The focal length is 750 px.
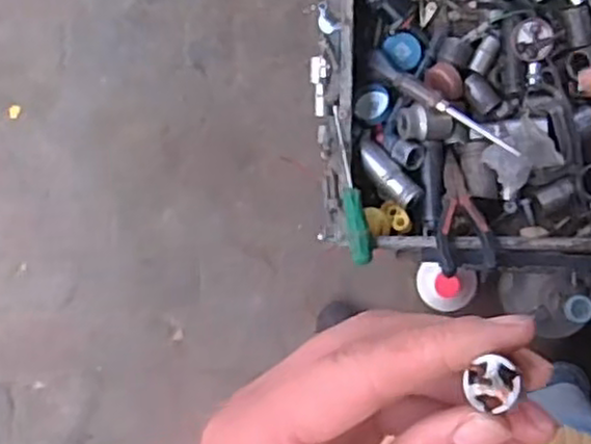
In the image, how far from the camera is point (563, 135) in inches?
26.65

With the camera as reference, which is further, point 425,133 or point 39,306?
point 39,306

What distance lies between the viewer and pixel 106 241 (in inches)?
58.46

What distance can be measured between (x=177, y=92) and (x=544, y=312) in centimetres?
79.3

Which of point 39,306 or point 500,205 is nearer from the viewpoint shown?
point 500,205

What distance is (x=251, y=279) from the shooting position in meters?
1.428

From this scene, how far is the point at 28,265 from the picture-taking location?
1.508m

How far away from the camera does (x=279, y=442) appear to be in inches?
8.02

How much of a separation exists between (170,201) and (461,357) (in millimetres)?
1301

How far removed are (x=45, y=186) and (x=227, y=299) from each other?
422mm

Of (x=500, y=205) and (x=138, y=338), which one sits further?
(x=138, y=338)

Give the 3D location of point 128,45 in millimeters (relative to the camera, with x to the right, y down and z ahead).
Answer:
(-310, -336, 1449)

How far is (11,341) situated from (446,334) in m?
1.441

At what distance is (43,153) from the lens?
151.2cm

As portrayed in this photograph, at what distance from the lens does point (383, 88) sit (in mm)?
730

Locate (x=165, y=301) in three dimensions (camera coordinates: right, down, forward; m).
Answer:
(-0.242, 0.151, 1.472)

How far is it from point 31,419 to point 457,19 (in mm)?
1149

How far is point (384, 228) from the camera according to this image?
0.700 meters

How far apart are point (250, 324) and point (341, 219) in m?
0.776

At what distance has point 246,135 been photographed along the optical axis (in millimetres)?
1406

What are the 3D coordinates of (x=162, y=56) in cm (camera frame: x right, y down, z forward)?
(-24.7, -31.6, 145.3)
